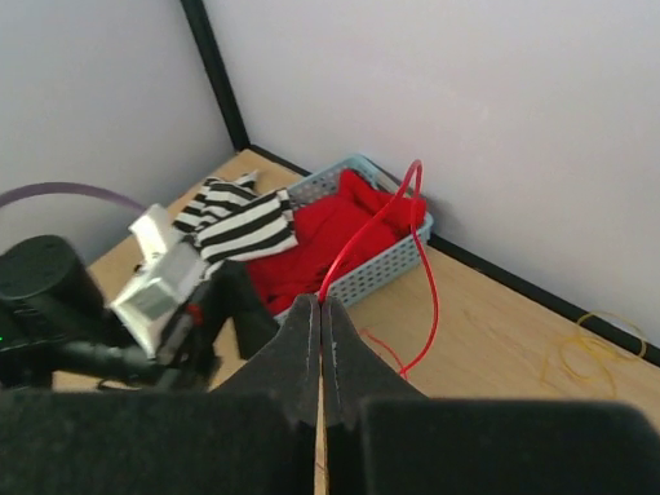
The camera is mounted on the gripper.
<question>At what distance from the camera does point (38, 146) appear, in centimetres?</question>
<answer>Somewhere near 79.8 cm.</answer>
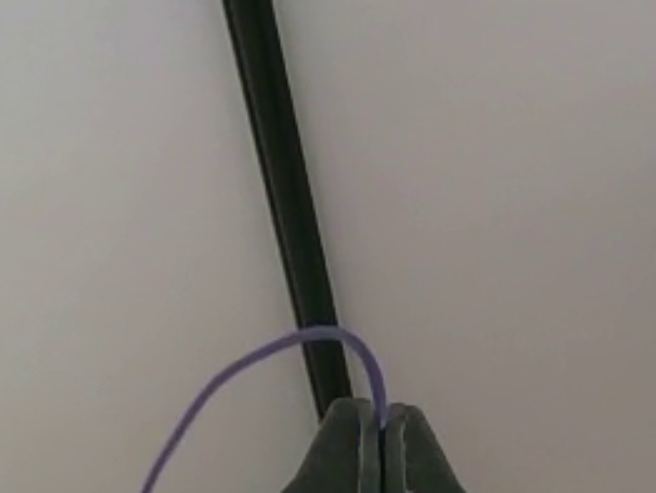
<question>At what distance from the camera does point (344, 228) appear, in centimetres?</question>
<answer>Somewhere near 76.3 cm.</answer>
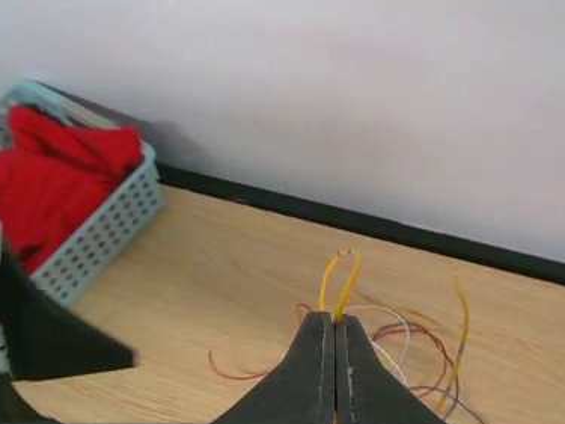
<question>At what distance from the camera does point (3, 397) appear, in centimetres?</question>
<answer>Somewhere near 26.8 cm.</answer>
